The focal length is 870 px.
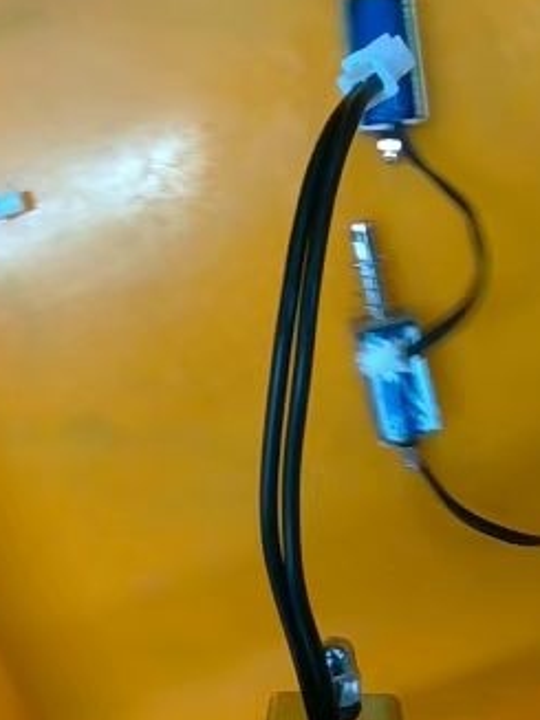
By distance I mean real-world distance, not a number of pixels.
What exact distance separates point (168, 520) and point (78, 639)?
4.5 cm

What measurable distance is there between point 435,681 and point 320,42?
169 mm

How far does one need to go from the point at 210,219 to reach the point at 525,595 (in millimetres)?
129

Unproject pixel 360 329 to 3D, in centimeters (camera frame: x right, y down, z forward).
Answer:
(2.2, -0.7, 20.5)

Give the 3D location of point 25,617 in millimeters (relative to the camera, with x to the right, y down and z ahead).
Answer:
(-67, 71, 242)

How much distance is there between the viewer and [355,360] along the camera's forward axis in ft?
0.717

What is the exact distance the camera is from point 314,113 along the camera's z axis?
20.6 centimetres

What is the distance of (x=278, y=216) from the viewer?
0.697 ft

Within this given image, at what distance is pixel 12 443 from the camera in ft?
0.759

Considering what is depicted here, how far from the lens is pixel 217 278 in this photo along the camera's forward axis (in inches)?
8.55

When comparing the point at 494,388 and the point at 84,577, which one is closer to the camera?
the point at 494,388

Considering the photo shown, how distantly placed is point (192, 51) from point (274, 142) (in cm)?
2.8

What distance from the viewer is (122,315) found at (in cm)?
22.1

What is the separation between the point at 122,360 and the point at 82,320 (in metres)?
0.014

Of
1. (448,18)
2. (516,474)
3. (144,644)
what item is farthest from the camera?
(144,644)

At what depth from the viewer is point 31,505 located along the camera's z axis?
0.235 meters

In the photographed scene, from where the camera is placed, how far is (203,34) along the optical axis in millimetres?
205

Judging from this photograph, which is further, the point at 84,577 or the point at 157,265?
the point at 84,577

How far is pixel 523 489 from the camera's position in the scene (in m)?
0.222

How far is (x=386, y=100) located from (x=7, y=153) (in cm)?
9.2

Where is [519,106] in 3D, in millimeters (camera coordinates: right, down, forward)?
(59, -60, 202)

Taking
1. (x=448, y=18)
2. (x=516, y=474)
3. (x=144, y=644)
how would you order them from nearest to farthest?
1. (x=448, y=18)
2. (x=516, y=474)
3. (x=144, y=644)
